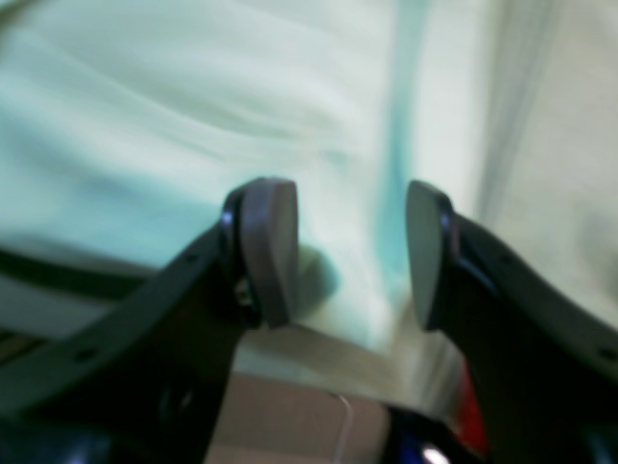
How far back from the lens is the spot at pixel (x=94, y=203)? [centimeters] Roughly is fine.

approximately 15 cm

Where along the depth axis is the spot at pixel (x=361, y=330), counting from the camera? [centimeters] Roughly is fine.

approximately 16 cm

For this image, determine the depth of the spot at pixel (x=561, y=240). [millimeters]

approximately 178 mm

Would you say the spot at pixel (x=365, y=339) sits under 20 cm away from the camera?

yes

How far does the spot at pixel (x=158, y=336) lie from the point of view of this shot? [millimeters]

approximately 66 mm

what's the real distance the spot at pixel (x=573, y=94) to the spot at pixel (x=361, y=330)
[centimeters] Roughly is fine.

approximately 17 cm

